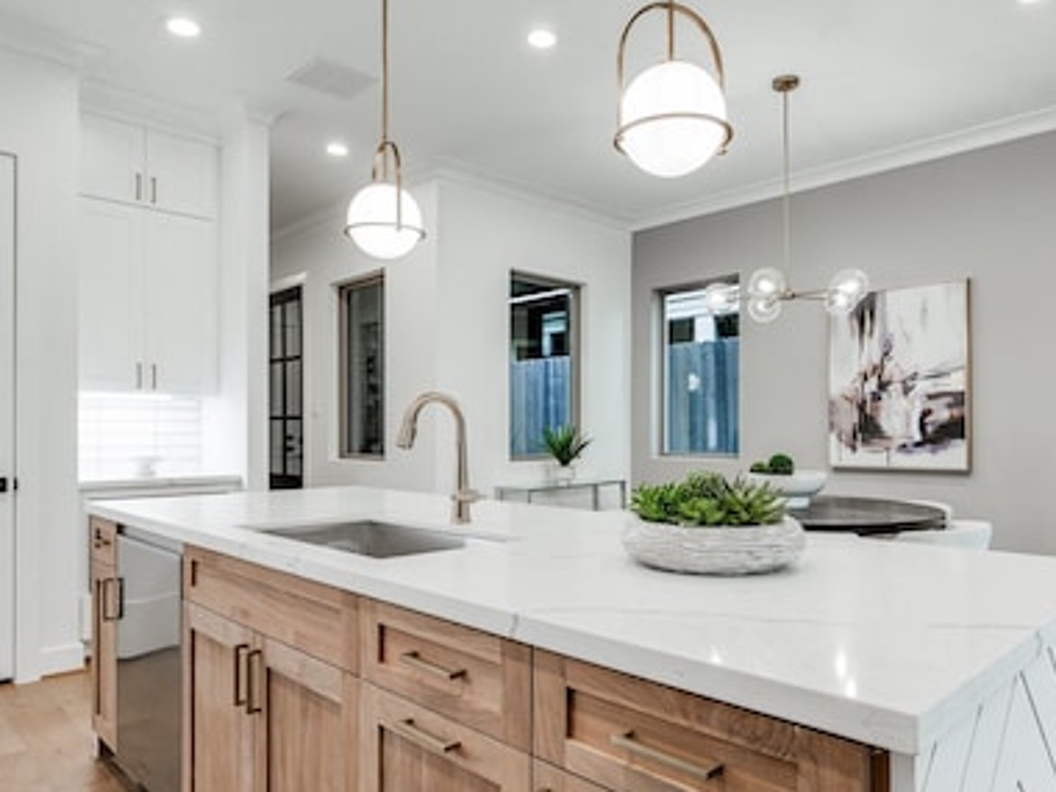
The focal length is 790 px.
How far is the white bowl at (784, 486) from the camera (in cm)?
328.5
